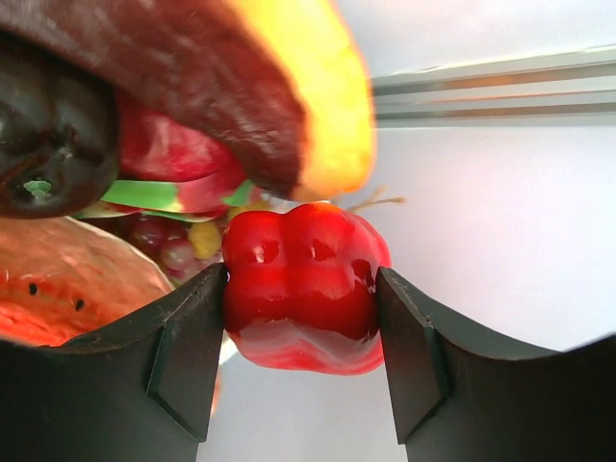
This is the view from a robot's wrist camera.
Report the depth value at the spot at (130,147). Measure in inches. 6.8 inches
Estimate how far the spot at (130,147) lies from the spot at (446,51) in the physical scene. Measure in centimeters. 21.1 centimeters
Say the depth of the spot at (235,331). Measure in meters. 0.131 meters
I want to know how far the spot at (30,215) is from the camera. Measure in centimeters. 13.5 centimeters
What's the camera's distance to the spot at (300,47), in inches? 5.6 inches
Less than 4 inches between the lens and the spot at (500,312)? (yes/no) No
